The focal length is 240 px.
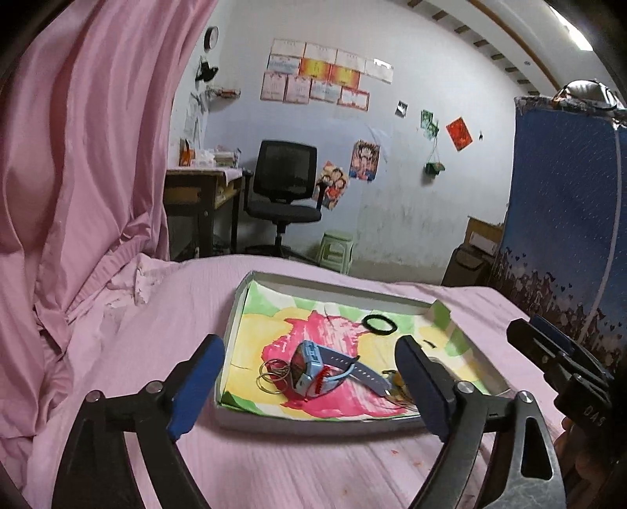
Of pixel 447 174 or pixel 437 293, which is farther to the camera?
pixel 447 174

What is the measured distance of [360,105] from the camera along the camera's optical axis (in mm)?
1687

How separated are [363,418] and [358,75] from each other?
2.354 m

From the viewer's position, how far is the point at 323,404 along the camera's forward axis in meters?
0.193

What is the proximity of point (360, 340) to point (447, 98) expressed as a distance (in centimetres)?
274.2

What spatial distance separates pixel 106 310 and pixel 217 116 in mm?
1790

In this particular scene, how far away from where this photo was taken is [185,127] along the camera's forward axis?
3.712ft

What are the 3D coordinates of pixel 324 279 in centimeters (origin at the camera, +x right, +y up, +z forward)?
(3.0, -1.3, 48.7)

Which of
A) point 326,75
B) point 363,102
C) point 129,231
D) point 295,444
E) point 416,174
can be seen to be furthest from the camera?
point 416,174

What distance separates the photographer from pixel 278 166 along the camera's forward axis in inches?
64.35

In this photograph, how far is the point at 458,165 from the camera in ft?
6.643

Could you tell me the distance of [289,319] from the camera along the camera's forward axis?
0.314 metres

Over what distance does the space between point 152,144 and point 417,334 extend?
0.873m

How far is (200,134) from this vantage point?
1451 mm

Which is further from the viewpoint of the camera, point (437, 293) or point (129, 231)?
point (129, 231)

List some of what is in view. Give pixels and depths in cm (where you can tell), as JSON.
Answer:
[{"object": "pink curtain", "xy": [78, 165]}, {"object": "black office chair", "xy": [284, 188], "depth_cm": 169.3}, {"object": "black hair tie", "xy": [378, 325]}, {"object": "light blue watch", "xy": [314, 366], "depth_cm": 18.9}, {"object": "shallow grey-rimmed tray", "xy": [329, 283]}, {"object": "bed", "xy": [169, 321], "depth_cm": 25.4}]

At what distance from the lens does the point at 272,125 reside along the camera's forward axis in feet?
5.440

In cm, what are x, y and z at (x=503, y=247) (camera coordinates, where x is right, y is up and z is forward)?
(114.6, 15.1, 108.4)
